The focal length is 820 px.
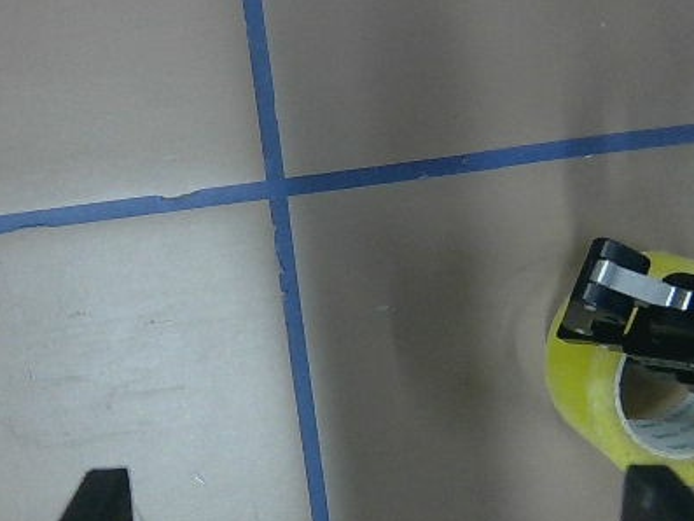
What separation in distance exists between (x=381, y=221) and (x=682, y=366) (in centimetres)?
18.2

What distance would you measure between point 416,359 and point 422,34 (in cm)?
17.4

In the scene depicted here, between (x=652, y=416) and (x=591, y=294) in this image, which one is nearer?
(x=591, y=294)

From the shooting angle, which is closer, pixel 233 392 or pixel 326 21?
pixel 326 21

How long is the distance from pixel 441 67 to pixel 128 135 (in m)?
0.166

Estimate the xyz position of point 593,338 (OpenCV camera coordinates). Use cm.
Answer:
(10.0, 3.2, 33.4)

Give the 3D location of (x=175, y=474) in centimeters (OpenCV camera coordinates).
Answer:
(-9.8, 12.3, 46.2)

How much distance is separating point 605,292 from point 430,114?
0.155 m

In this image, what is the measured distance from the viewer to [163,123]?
0.423 m

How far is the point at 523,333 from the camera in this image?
45.8 centimetres

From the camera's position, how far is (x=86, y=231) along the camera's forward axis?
43.2 cm

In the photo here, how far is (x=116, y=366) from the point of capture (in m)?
0.447

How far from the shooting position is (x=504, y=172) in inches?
17.30

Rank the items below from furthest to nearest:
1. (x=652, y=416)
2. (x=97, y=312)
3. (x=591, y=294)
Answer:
(x=97, y=312) > (x=652, y=416) > (x=591, y=294)

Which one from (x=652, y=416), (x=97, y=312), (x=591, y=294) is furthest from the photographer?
(x=97, y=312)

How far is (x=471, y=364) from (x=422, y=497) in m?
0.085

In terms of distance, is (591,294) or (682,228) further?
(682,228)

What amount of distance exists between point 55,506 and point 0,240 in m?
0.156

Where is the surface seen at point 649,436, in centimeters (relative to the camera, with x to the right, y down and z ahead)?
(14.1, 8.2, 38.5)

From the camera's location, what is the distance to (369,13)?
41.9 centimetres

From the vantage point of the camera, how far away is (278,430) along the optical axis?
1.510ft

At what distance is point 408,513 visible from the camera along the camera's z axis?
1.559 feet

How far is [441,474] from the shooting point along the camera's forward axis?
47.1 centimetres
